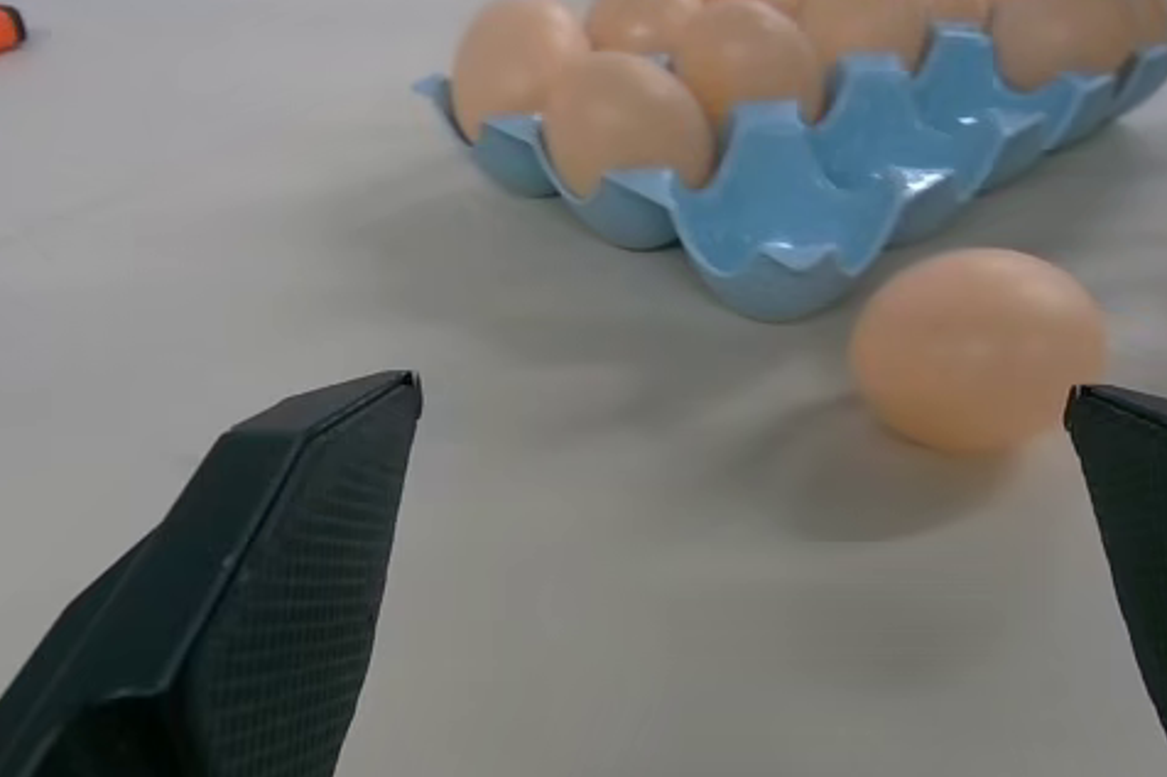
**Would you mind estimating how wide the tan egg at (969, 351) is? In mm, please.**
47 millimeters

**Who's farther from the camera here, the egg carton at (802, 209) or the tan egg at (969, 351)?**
the egg carton

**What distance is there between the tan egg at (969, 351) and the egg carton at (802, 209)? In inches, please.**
3.0 inches

